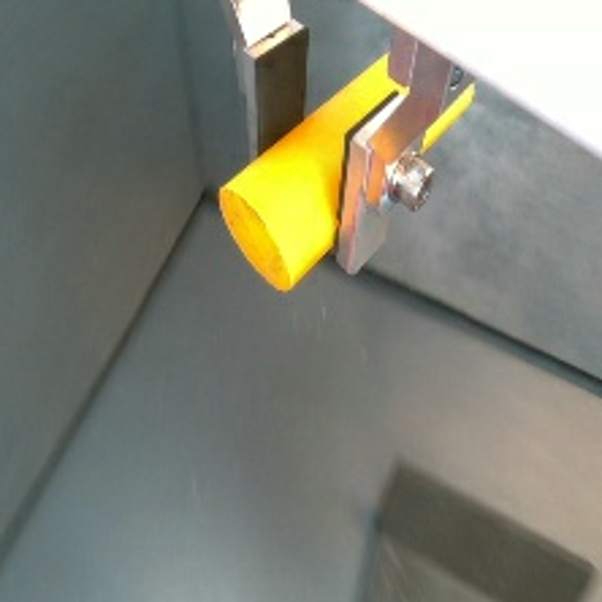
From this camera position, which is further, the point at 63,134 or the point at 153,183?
the point at 153,183

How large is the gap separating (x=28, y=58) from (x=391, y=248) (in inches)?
11.01

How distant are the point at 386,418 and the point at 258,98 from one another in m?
0.22

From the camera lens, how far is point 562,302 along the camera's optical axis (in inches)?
13.03

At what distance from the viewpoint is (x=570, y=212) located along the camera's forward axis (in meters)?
0.32

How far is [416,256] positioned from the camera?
347 millimetres

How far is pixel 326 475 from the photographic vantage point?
29.2 centimetres

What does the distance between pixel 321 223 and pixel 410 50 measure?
0.05m

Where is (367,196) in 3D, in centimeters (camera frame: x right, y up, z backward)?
(1.9, 2.3, -12.3)

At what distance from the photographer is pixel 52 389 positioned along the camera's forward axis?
273 mm

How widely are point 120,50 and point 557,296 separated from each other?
1.196ft

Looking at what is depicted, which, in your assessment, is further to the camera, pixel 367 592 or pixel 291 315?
pixel 291 315

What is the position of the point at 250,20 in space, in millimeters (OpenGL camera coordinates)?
(-15, 65, -129)

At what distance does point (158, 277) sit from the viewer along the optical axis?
0.34 m

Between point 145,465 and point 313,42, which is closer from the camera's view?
point 145,465

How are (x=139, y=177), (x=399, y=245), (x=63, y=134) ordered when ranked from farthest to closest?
(x=399, y=245) → (x=139, y=177) → (x=63, y=134)

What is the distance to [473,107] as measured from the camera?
1.067ft

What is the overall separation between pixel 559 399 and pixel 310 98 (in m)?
0.27

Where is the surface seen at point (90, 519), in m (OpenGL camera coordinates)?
(-0.133, -0.104, -0.266)

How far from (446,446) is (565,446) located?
3.58 inches

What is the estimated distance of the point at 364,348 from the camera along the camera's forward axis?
0.34 meters

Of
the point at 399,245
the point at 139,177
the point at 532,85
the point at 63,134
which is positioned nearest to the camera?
the point at 532,85

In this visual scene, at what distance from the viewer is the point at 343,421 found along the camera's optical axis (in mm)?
309
